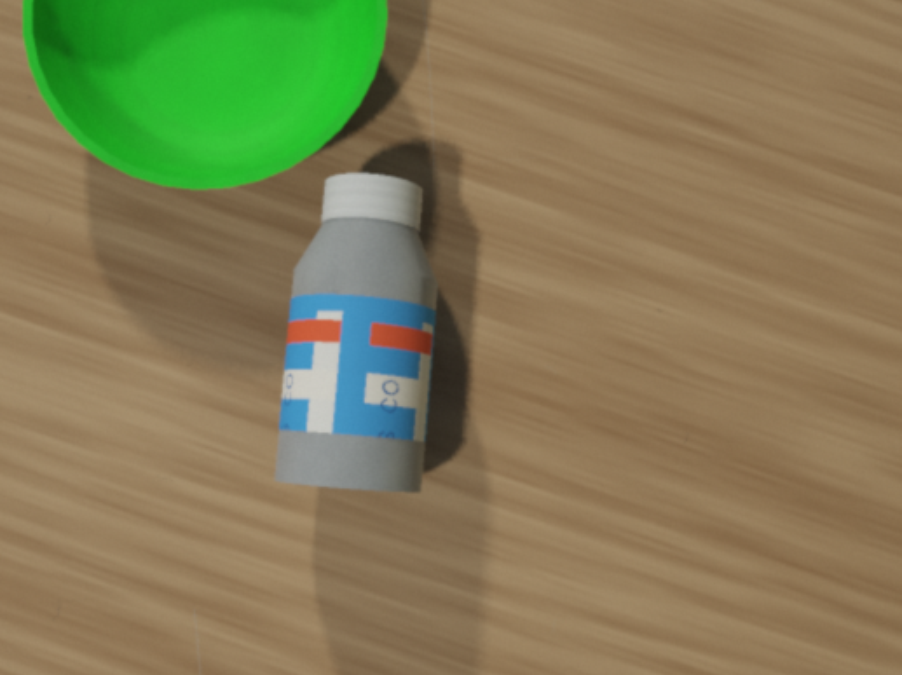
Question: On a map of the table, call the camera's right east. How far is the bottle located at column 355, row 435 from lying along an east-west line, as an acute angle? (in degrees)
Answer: 86°.

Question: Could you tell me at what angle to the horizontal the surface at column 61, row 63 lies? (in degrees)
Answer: 55°.

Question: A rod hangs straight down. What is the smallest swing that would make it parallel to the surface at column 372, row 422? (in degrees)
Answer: 72°.

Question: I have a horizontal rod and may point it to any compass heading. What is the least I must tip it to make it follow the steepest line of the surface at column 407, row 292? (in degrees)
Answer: 39°.

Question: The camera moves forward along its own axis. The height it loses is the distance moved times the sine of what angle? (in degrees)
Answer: 83°.

